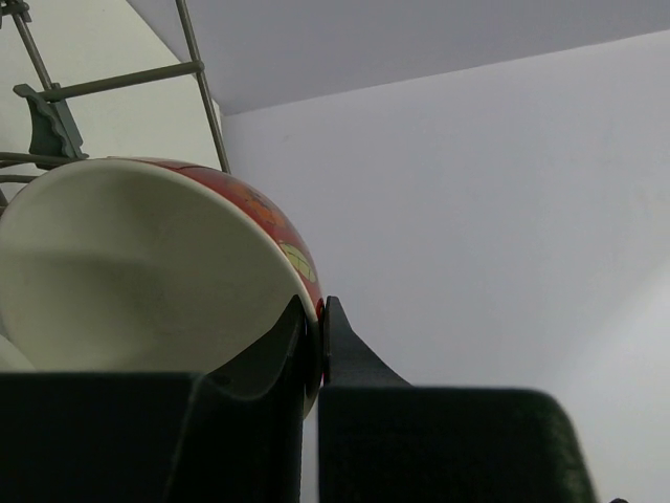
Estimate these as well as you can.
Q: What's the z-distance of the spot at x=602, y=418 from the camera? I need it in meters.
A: 0.610 m
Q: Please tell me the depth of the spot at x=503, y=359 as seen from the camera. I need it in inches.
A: 24.9 in
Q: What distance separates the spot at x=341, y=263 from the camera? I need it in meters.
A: 0.679 m
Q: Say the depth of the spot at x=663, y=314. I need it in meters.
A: 0.612 m
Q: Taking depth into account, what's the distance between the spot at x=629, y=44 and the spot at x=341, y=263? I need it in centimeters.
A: 58.4 cm
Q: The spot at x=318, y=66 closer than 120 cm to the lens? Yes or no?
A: Yes
